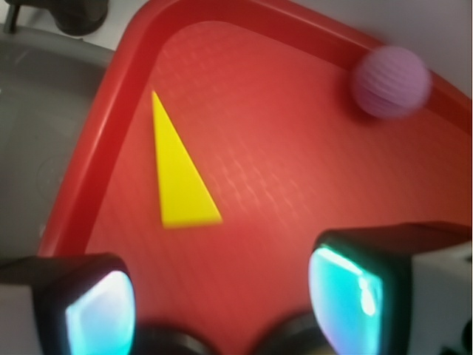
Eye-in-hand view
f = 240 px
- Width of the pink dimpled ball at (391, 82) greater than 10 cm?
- no
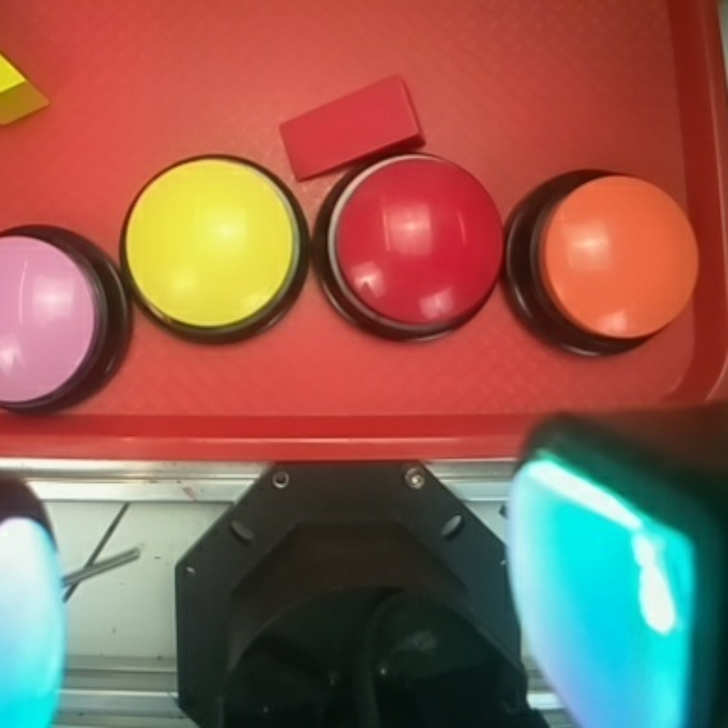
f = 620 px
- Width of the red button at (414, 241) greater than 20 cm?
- no
